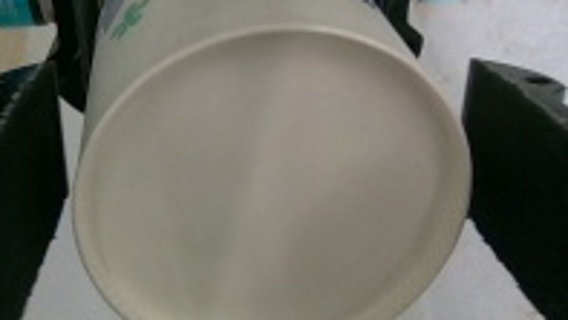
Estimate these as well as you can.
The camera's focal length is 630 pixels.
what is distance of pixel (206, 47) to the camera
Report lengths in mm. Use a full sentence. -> Pixel (206, 47) has a depth from the camera of 72 mm.
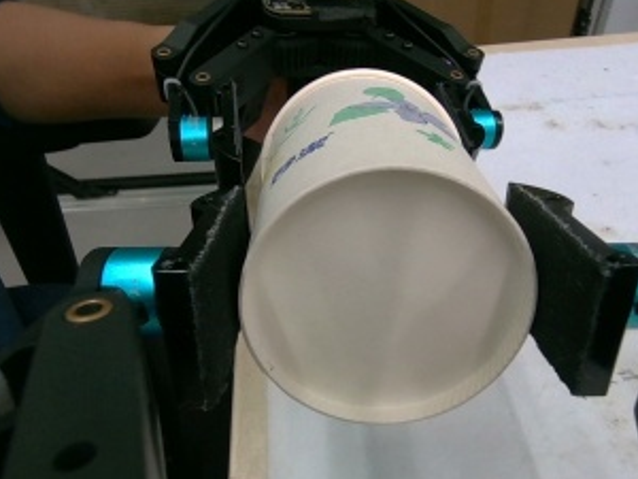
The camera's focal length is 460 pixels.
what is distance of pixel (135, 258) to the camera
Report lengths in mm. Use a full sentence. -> Pixel (135, 258) has a depth from the camera of 85 mm.
